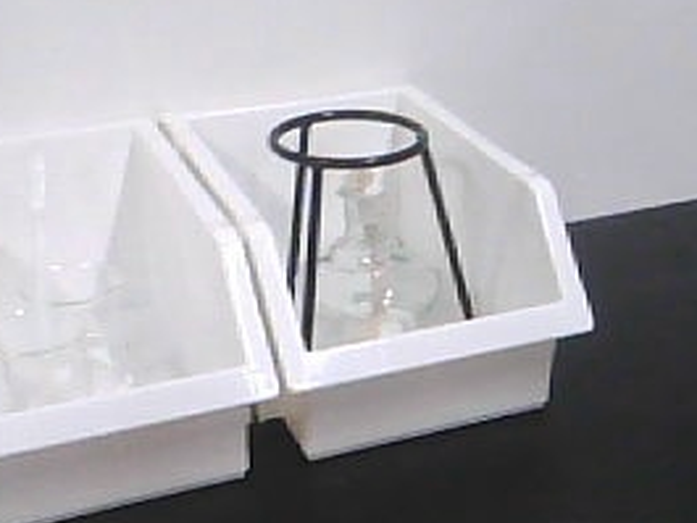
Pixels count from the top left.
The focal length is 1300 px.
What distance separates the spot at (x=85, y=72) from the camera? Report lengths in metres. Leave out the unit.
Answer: 0.744
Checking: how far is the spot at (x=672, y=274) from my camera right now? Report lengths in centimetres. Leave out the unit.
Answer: 80.9
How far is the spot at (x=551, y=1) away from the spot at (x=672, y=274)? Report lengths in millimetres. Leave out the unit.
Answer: 192
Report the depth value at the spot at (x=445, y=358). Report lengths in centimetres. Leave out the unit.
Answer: 60.6
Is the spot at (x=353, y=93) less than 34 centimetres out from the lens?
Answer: no
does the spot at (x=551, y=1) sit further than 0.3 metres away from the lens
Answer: yes
